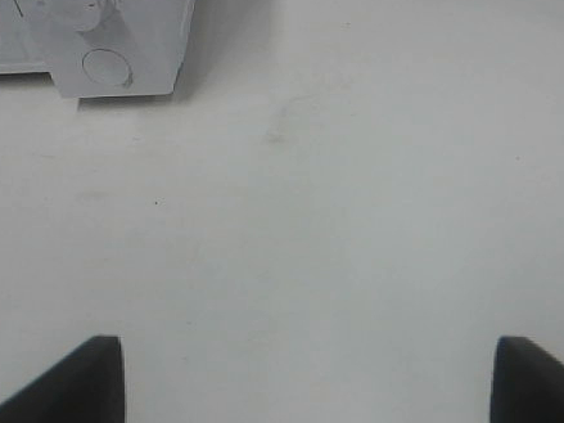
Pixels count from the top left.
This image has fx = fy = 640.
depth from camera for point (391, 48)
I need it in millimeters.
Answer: About 564 mm.
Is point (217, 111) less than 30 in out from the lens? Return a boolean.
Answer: true
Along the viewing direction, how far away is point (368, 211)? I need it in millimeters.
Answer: 447 mm.
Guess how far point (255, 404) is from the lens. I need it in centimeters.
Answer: Depth: 36 cm.
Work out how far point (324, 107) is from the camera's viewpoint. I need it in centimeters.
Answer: About 52 cm from the camera.
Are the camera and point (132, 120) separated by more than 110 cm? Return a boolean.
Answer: false
